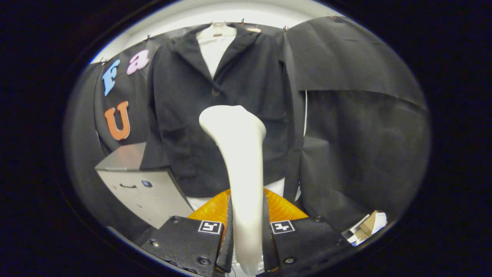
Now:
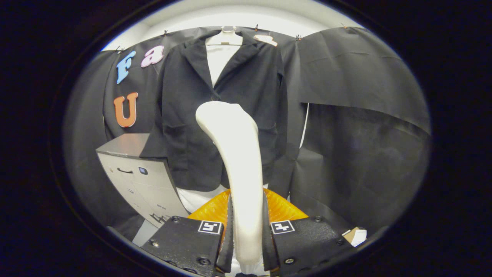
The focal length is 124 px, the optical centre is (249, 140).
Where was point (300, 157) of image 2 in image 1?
[306, 145]
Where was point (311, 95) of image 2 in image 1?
[309, 83]
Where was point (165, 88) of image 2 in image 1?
[156, 87]
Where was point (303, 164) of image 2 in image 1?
[310, 153]
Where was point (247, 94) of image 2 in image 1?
[250, 83]
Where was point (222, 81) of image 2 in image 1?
[222, 71]
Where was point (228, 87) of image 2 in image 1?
[229, 77]
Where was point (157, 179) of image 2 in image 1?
[163, 191]
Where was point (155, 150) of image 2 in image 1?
[156, 159]
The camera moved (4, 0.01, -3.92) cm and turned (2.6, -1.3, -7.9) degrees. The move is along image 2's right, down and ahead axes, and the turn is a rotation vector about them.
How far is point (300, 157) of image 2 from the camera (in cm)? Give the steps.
Same point in image 1: (306, 145)
Lens distortion: small
Corrected for the turn = (306, 145) rotated by (-2.6, 1.3, 7.9) degrees = (308, 159)
Disparity in x = 308 − 300 = 8 px, too small to triangulate
Depth ≈ 93.5 cm
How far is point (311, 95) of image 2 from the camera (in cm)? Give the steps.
Same point in image 1: (309, 83)
Lens distortion: too large to triangulate
Depth ≈ 69.6 cm
